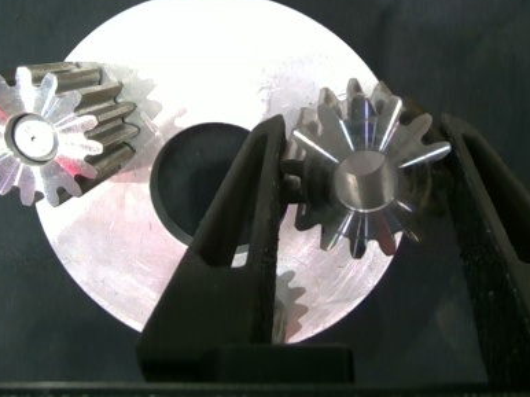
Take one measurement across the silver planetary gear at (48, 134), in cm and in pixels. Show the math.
Actual size ≈ 4.1 cm
Opposite edges: (42, 65), (56, 205)
Apparent size = √((56 − 42)² + (205 − 65)²) = 141 px
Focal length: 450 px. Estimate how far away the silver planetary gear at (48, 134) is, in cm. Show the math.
Depth = focal length × actual size / apparent size = 450 × 4.1 / 141 = 13.1 cm
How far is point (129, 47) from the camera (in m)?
0.146
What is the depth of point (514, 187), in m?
0.092
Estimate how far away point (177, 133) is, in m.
0.160
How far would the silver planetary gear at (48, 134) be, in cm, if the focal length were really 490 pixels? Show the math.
Depth = focal length × actual size / apparent size = 490 × 4.1 / 141 = 14.2 cm
